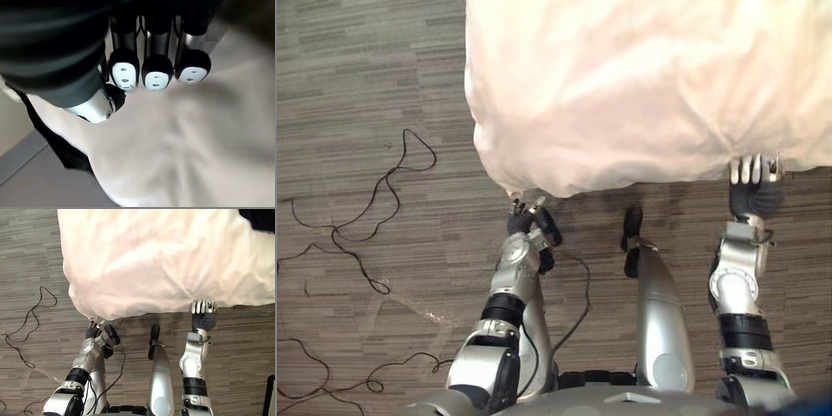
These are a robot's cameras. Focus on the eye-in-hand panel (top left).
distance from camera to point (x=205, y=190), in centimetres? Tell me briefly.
Point (x=205, y=190) appears at a camera distance of 17.6 centimetres.
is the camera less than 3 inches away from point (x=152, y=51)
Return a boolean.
false
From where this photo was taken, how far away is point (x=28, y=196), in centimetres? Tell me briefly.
Point (x=28, y=196) lies at roughly 98.4 centimetres from the camera.
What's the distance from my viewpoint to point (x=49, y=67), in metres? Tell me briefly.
The distance from the camera to point (x=49, y=67) is 0.055 metres.
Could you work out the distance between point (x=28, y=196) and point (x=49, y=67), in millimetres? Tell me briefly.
Going straight from point (x=28, y=196) to point (x=49, y=67) covers 1258 millimetres.
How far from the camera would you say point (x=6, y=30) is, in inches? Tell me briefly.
Measured from the camera, point (x=6, y=30) is 1.7 inches away.
